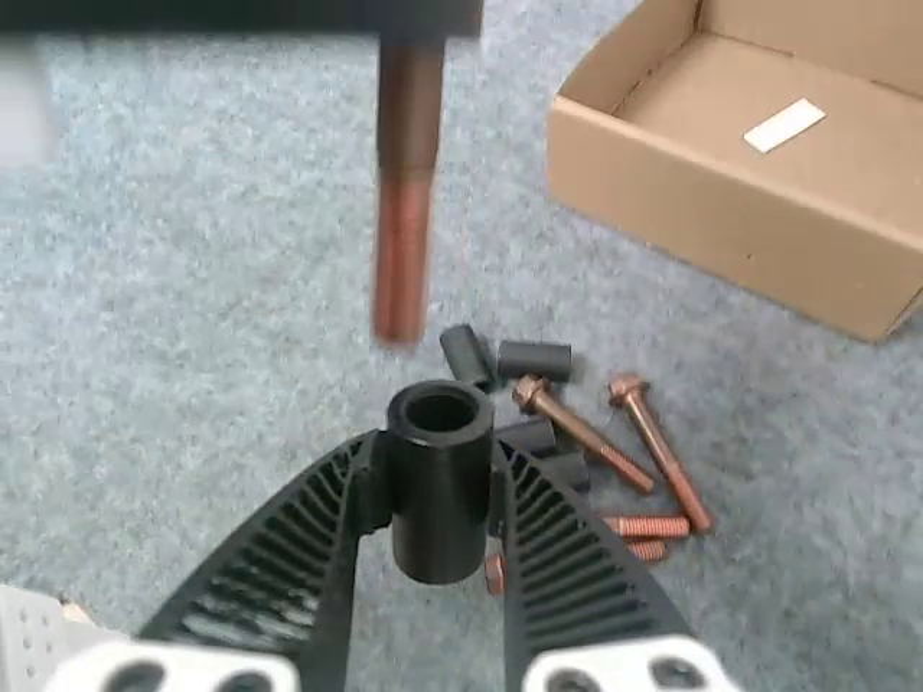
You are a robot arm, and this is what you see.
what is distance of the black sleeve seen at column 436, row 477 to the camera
Somewhere near 11.9 centimetres.
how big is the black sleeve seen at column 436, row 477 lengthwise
Looks like 4.3 centimetres.
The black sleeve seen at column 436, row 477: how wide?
About 1.9 centimetres.
